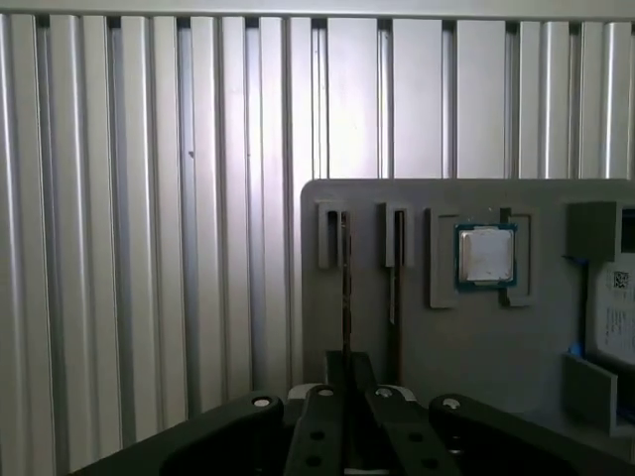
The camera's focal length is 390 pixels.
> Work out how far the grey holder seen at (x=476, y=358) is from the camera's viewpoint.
It's about 235 millimeters away.
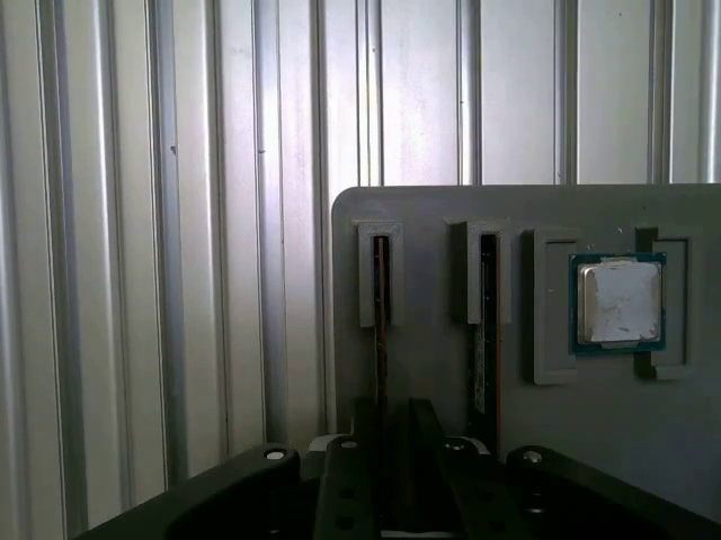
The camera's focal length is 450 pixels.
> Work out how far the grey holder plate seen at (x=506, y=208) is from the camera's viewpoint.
It's about 168 millimeters away.
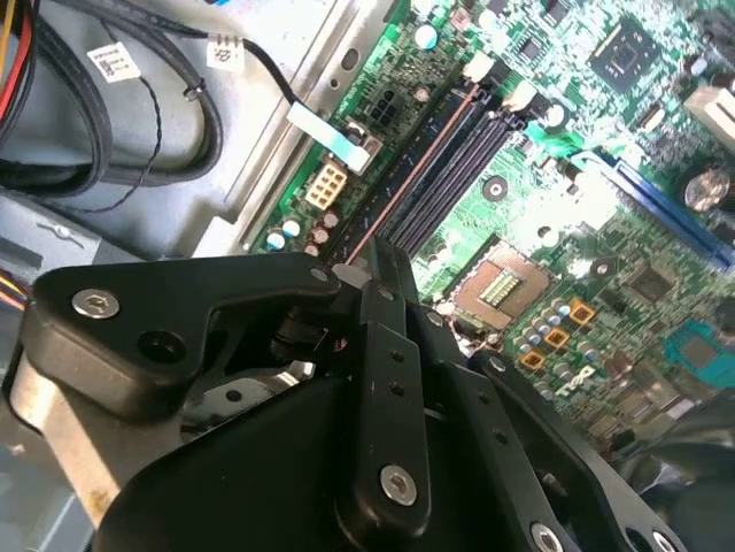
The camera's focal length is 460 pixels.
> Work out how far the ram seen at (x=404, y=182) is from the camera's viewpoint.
It's about 174 millimeters away.
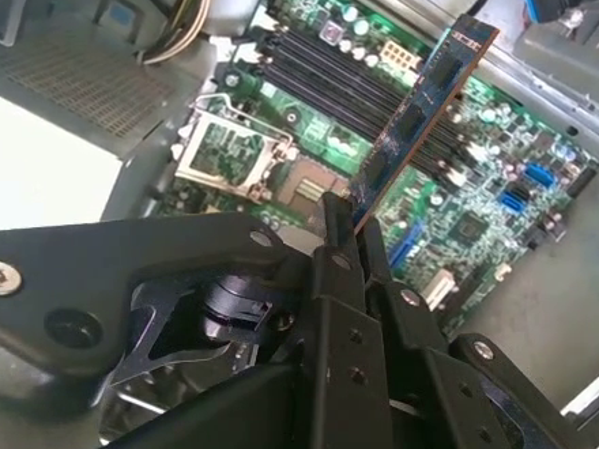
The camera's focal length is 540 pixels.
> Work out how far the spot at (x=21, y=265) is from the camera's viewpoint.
It's about 75 millimeters away.
